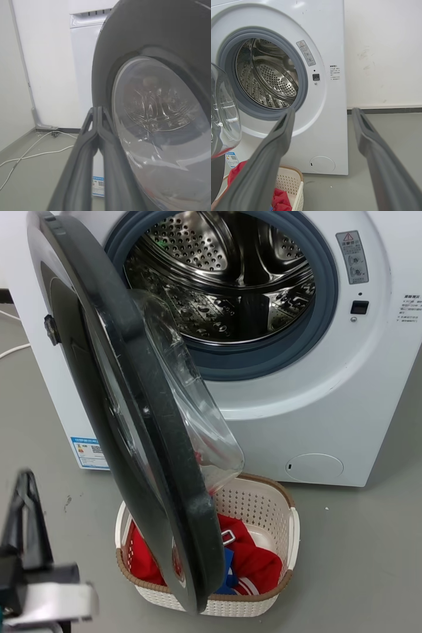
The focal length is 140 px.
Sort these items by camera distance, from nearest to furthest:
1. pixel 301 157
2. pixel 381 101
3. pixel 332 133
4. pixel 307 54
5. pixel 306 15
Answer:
pixel 306 15 < pixel 307 54 < pixel 332 133 < pixel 301 157 < pixel 381 101

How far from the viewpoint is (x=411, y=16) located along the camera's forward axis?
0.819 meters

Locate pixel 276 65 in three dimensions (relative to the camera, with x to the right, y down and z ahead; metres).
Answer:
(-0.246, -0.246, 0.884)

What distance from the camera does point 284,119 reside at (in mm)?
101

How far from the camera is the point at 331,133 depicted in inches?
21.84

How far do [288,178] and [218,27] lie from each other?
1.982 ft

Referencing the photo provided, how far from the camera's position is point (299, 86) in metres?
0.510

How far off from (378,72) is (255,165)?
42.25 inches

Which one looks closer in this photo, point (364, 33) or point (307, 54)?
point (307, 54)

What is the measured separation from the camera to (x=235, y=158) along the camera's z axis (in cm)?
72.5

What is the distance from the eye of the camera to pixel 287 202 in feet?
1.835

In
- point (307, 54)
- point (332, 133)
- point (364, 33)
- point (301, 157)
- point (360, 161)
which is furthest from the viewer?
point (364, 33)

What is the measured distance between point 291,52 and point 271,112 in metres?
0.269

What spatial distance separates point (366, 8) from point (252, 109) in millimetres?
864

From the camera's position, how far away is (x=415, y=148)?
76.4cm

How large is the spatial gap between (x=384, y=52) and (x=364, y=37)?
0.538 feet

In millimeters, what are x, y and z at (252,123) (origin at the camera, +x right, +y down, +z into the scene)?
(-275, 76, 624)

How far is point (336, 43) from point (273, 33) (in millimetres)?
200

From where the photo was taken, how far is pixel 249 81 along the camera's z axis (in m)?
0.845

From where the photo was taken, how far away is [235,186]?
59 mm

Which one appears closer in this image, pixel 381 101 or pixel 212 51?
pixel 212 51

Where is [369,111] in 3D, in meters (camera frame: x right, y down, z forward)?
(0.416, 0.051, 1.134)

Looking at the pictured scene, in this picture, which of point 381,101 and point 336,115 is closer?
point 336,115
